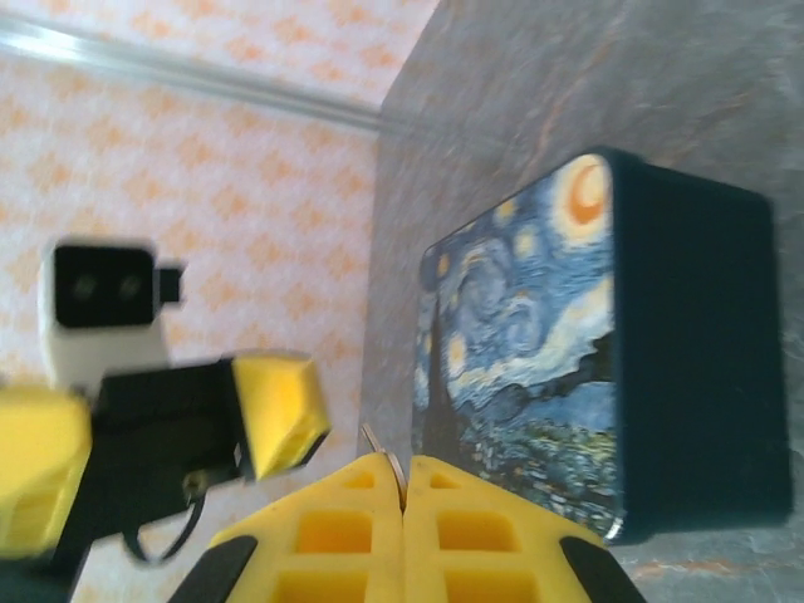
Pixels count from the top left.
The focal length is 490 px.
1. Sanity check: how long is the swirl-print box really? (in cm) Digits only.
17.9
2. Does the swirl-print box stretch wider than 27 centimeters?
no
